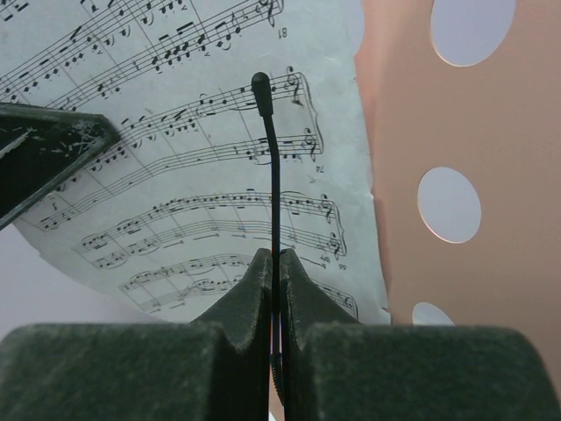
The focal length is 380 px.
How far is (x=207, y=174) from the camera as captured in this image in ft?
0.602

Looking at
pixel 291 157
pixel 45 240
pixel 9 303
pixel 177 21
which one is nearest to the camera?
pixel 177 21

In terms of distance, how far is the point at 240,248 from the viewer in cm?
20.4

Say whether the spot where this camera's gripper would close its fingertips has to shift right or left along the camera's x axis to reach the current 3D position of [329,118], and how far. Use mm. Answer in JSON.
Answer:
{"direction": "right", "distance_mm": 23}

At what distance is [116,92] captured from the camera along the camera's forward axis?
0.163 m

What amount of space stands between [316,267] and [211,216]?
6.3 cm

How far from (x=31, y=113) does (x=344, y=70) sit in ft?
0.437

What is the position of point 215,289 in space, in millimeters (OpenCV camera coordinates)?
(-38, 47, 223)

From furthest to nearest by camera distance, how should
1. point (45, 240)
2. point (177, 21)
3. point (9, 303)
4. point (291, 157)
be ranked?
point (9, 303), point (45, 240), point (291, 157), point (177, 21)

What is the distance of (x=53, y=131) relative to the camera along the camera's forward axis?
0.165m

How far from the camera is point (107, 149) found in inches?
6.87

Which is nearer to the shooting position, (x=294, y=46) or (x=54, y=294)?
(x=294, y=46)

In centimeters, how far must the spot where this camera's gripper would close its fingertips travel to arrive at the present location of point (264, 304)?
5.8

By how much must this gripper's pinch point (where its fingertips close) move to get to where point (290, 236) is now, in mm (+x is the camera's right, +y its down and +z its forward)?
(7, -4, 53)

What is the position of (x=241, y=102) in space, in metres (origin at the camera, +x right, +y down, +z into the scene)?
(-0.017, -0.046, 0.164)

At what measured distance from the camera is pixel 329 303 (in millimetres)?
91

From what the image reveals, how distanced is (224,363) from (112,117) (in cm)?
15.7

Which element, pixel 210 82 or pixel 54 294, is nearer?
pixel 210 82

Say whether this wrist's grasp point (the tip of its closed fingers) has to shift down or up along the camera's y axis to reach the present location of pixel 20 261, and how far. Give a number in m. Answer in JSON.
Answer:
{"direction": "down", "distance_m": 0.076}

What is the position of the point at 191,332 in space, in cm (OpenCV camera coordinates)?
(-0.8, 1.1, 3.4)

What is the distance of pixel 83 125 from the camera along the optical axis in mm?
166

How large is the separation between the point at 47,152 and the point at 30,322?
70.4 centimetres

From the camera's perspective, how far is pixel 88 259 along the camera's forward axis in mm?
212

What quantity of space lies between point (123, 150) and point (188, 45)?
5.8cm

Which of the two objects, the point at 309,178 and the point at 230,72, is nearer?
the point at 230,72

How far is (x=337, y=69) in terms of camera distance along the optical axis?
156mm

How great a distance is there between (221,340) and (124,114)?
0.155m
